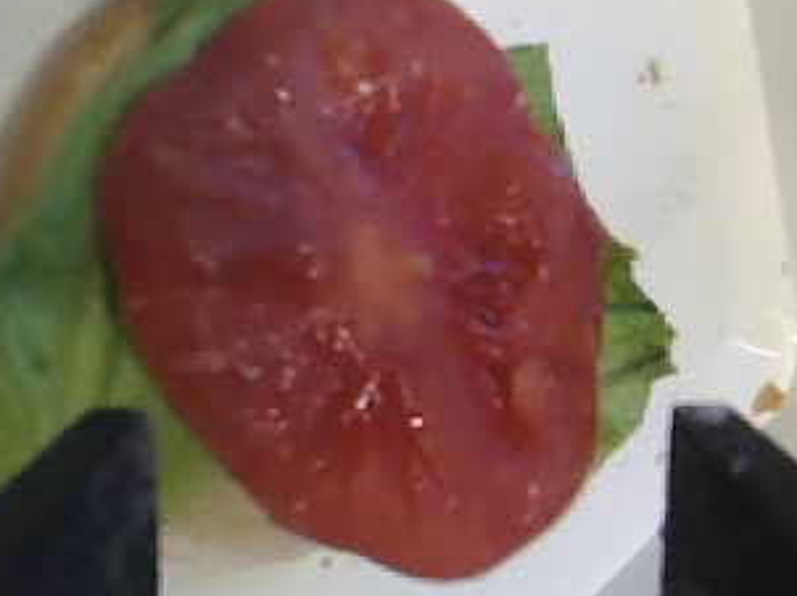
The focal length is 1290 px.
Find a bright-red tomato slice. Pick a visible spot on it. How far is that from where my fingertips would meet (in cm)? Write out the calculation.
Where the fingertips would meet: at (415, 496), depth ~ 12.1 cm
Bright-red tomato slice: at (357, 246), depth ~ 16.3 cm
Ahead = object depth - fingertip depth = 16.3 - 12.1 = 4.2 cm
Right of the fingertips ~ -0.7 cm
Down from the fingertips ~ -2.2 cm
Straight-line distance = sqrt(ahead**2 + right**2 + down**2) = sqrt(4.2**2 + (-0.7)**2 + (-2.2)**2) = 4.8 cm
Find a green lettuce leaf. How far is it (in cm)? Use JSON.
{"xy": [17, 352], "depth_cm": 15.2}
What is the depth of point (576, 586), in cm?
26.1
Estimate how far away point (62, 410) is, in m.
0.157
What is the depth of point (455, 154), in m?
0.170
